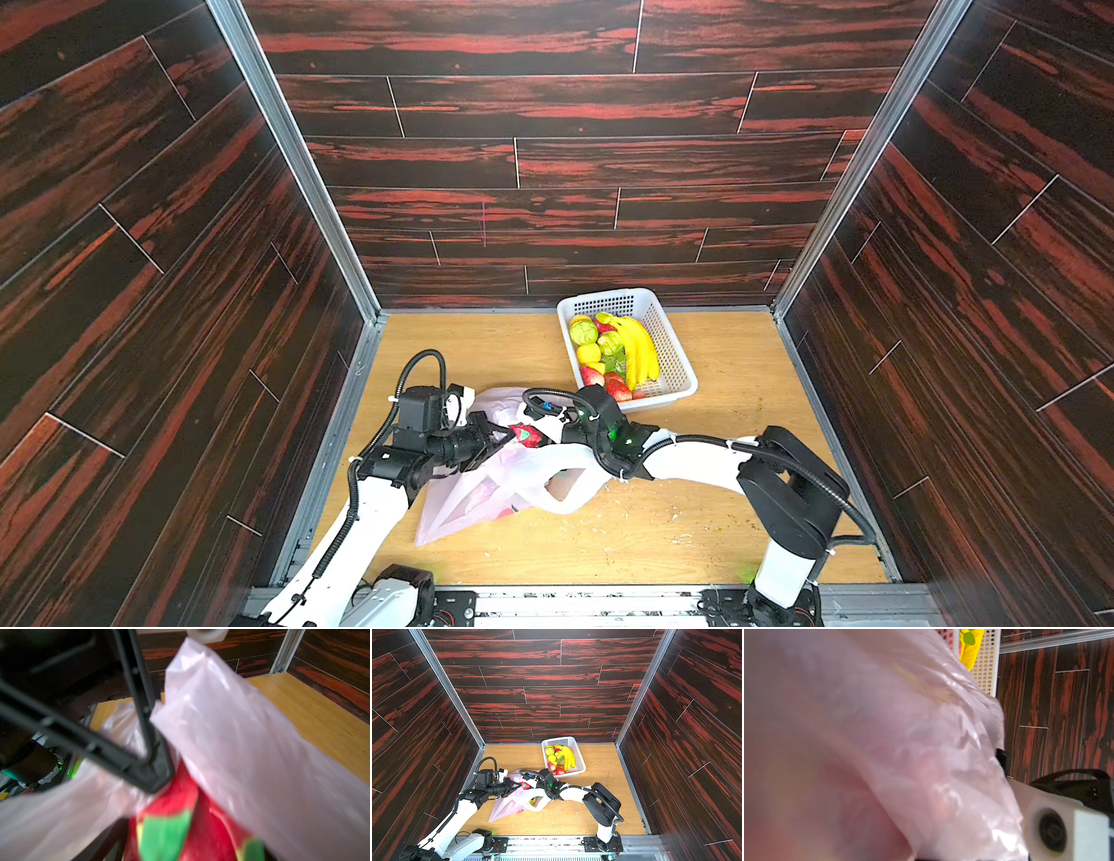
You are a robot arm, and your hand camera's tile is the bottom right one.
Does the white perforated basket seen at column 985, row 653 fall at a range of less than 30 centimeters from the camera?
No
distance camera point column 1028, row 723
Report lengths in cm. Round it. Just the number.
69
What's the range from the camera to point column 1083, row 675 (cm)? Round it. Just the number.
59
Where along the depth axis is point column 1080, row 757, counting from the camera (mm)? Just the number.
593
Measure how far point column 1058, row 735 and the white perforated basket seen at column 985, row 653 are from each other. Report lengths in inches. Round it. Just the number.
19
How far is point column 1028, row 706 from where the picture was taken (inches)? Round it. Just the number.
27
